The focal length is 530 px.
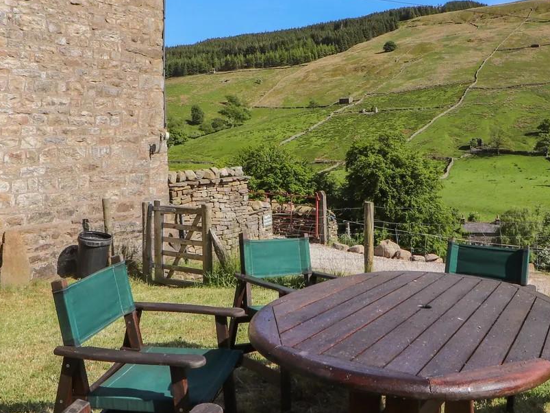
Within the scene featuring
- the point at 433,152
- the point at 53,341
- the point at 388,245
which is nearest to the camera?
the point at 53,341

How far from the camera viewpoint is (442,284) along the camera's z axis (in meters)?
3.27

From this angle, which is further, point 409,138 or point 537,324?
point 409,138

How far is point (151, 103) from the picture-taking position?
9.04m

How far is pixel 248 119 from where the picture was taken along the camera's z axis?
202 ft

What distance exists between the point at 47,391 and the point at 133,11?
666 centimetres

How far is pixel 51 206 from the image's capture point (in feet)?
26.0

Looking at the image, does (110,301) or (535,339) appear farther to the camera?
(110,301)

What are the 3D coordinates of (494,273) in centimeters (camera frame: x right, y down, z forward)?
(165, 50, 390)

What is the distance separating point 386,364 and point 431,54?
3125 inches

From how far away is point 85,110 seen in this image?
8191mm

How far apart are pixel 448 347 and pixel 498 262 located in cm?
200

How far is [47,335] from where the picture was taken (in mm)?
5089

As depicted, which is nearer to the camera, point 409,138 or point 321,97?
point 409,138

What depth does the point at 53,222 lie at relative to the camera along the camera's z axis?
7.94 m

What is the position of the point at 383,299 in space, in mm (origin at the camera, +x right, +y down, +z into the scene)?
(598, 501, 2904)

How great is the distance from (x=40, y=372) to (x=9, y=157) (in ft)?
13.7

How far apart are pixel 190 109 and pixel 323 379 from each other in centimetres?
6812

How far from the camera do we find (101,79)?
8350mm

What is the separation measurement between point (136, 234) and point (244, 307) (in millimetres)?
5825

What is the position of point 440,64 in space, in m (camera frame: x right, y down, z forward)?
(22.34, -19.09, 69.03)

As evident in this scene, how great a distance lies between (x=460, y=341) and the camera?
222 cm

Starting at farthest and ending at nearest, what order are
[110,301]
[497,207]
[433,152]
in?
[433,152] > [497,207] > [110,301]
